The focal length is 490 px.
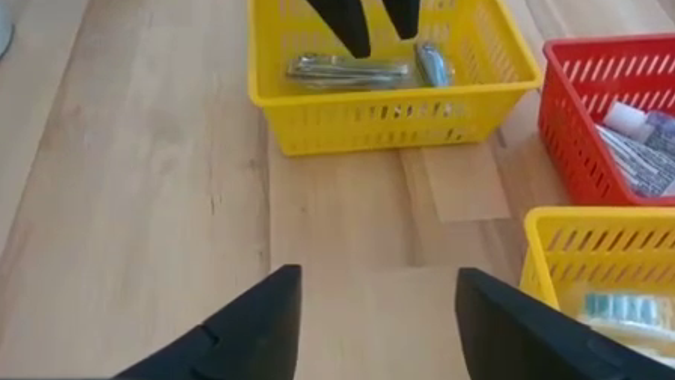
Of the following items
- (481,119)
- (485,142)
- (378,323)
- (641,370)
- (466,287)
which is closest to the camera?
(641,370)

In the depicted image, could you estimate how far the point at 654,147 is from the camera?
288mm

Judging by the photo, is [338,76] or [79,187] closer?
[79,187]

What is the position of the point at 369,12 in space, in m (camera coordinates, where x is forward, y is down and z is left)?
(0.330, -0.118, -0.022)

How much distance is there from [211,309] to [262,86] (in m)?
0.120

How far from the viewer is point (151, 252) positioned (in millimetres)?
254

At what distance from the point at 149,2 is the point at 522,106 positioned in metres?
0.287

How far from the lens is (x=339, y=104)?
24.8 cm

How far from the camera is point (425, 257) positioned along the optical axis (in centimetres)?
25.6

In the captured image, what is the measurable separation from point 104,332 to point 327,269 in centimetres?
11.0

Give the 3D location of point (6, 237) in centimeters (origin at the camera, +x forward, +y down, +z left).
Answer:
(25.8, 2.5, 17.4)

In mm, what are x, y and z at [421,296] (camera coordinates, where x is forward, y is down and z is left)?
(243, 53, -42)

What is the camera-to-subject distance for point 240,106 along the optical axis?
0.318 m

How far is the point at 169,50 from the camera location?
0.348m

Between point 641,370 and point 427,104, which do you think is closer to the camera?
point 641,370

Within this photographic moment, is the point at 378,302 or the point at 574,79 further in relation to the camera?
the point at 574,79

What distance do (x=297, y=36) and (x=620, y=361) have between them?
299 millimetres

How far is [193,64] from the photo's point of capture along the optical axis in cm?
34.0

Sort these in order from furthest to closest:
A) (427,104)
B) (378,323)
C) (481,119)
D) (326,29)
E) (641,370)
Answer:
1. (326,29)
2. (481,119)
3. (427,104)
4. (378,323)
5. (641,370)

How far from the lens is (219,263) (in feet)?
0.825

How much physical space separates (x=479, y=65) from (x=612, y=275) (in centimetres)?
14.9

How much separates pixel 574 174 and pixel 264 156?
0.576 ft

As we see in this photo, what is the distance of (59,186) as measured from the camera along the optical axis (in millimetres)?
277
